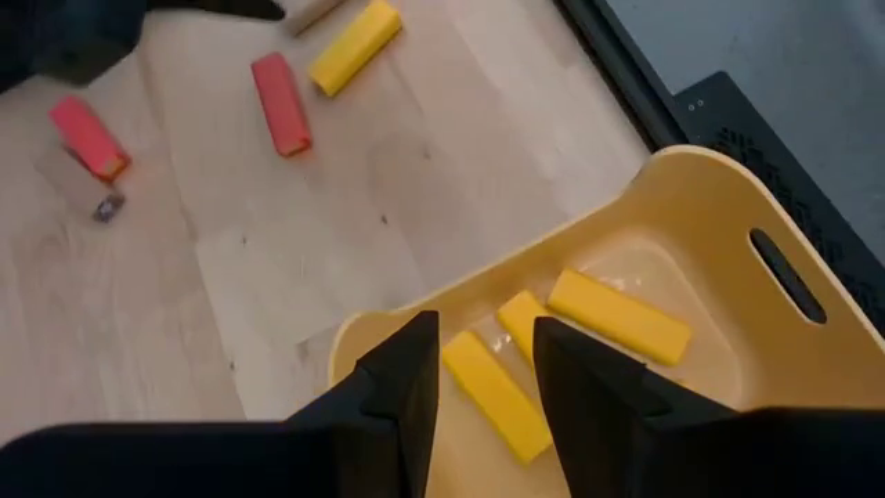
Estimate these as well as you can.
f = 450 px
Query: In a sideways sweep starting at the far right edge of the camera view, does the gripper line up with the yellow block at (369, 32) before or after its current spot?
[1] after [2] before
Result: [1] after
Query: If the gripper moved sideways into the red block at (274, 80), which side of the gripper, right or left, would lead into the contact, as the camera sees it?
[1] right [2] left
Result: [2] left
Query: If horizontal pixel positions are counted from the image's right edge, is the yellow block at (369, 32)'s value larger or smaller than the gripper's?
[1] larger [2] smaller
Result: [1] larger
